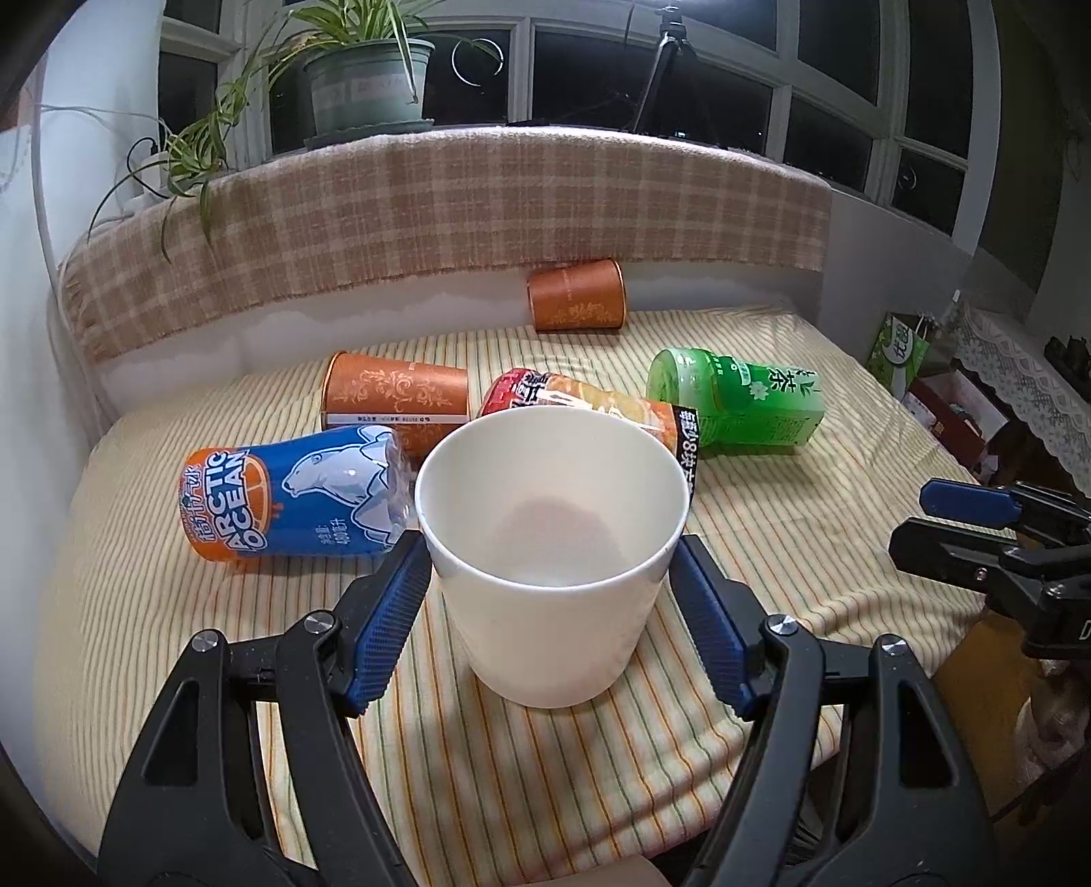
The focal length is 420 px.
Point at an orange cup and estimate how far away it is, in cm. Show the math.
Pixel: (581, 297)
Opposite edges: (531, 309), (624, 291)
Apparent size = √((624 − 531)² + (309 − 291)²) = 95 px
Actual size ≈ 8.6 cm
Depth = focal length × actual size ÷ apparent size = 420 × 8.6 ÷ 95 = 38.0 cm
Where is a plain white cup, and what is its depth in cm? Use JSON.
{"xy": [551, 516], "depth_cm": 15.9}
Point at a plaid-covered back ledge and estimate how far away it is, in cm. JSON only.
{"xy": [380, 207], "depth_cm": 30.1}
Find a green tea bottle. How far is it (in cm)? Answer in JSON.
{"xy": [748, 404], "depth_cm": 24.4}
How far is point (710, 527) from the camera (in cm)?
23.0
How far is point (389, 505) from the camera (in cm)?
17.8
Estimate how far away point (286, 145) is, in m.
0.74
